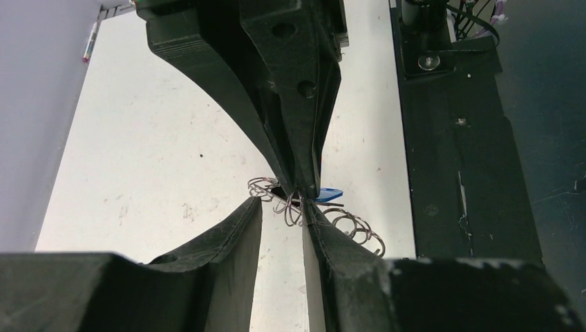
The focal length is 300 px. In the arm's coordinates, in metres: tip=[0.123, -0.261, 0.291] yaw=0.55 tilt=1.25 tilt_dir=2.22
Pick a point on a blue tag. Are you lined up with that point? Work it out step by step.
Blue tag: pixel (326, 197)
Going straight down, the gripper lands at: (352, 251)
Gap right in the image ~ 0.013 m (as if seen from straight overhead; perspective puts the point's pixel left of the landing spot)
Gap up in the image ~ 0.014 m
Image right, in the arm's axes = (cos(yaw), sin(yaw)) = (cos(0.55), sin(0.55)) = (0.853, 0.523)
Image up, in the arm's axes = (-sin(yaw), cos(yaw)) = (-0.523, 0.853)
Move = gap right * image right + gap up * image up = 0.013 * (0.853, 0.523) + 0.014 * (-0.523, 0.853) = (0.004, 0.019) m
Goal = tip + move = (0.123, -0.261) + (0.004, 0.019) = (0.127, -0.242) m
Length of the move = sqrt(0.004**2 + 0.019**2) = 0.019 m
Lined up (within 0.02 m)? 0.019 < 0.02, so yes
